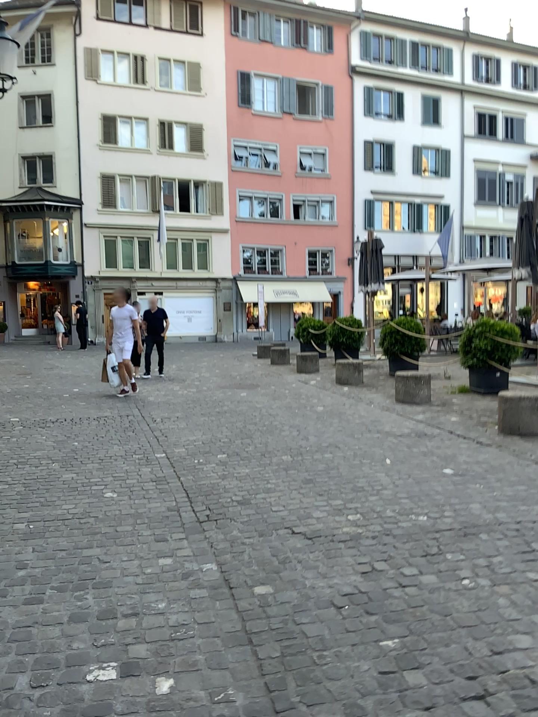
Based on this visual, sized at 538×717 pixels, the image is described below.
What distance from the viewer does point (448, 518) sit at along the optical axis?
12.2 ft

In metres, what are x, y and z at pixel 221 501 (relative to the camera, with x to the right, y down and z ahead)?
(-0.33, 1.06, 4.17)

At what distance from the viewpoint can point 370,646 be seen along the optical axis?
2346mm

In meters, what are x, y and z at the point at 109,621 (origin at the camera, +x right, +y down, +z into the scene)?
(-0.68, 1.16, 2.56)

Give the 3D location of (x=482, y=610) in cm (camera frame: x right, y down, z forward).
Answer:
(93, 113, 258)

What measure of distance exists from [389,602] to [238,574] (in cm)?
78

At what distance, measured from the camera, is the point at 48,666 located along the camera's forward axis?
224 centimetres

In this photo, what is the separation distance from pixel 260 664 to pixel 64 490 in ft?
8.55

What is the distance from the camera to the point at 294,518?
3.81 m

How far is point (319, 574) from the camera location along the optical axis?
3002 mm

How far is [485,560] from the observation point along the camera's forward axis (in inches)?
122

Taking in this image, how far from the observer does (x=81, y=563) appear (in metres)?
3.14

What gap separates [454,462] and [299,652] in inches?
118

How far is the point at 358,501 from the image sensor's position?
13.4 feet

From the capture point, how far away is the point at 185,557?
10.6ft
